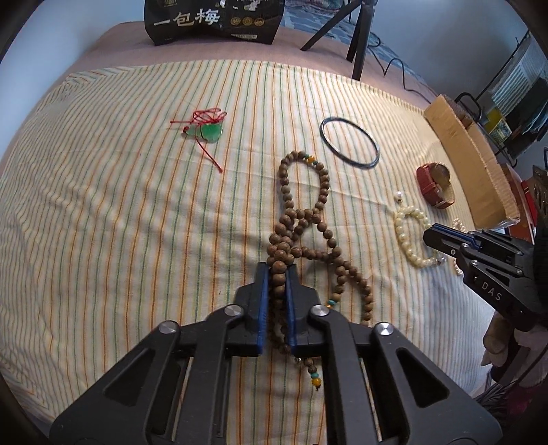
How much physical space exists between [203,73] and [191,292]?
0.774ft

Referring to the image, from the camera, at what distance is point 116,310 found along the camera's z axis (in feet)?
0.315

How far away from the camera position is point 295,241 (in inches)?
5.52

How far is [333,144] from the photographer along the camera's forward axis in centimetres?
18.9

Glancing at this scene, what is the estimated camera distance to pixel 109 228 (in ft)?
0.372

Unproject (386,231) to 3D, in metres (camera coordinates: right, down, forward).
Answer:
(0.096, 0.013, 0.164)

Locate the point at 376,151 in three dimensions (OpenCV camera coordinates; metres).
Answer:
(0.110, -0.070, 0.204)

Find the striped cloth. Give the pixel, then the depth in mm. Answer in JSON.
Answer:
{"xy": [102, 212], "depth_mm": 115}

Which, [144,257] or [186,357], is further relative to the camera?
[144,257]

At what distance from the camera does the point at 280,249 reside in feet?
0.401

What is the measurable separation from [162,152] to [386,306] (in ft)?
0.695

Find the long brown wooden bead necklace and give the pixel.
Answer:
(291,219)

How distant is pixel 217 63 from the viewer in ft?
0.702

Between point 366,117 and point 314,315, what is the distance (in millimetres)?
249

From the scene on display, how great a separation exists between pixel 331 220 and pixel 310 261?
0.119 feet

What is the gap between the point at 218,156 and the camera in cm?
15.5

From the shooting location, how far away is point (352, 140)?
200mm

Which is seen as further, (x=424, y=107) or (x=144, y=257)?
(x=424, y=107)

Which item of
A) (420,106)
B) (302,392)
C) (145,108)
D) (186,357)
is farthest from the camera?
(420,106)
